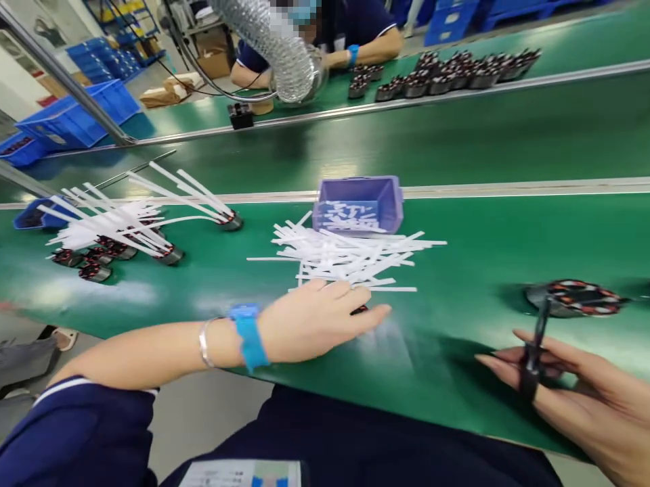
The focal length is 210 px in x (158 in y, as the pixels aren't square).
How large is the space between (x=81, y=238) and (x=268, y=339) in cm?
55.8

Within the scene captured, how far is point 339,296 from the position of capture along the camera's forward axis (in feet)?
0.77

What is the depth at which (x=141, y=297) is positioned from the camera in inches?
12.73

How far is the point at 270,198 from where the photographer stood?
443 millimetres

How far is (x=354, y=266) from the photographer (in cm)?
35.3

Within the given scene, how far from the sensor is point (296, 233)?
38.4cm

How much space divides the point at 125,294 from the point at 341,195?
1.617 ft

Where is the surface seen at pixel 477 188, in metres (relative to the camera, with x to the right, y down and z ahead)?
(0.245, -0.128, 0.485)

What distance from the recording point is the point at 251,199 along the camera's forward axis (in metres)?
0.43

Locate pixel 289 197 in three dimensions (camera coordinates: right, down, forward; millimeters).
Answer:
(-74, -128, 452)

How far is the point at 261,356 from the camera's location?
176mm

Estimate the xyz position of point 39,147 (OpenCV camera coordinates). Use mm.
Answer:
(-1313, -621, 618)

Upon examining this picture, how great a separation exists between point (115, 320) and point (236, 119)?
2.648ft

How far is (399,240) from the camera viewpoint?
0.39m

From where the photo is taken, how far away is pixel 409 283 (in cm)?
35.7
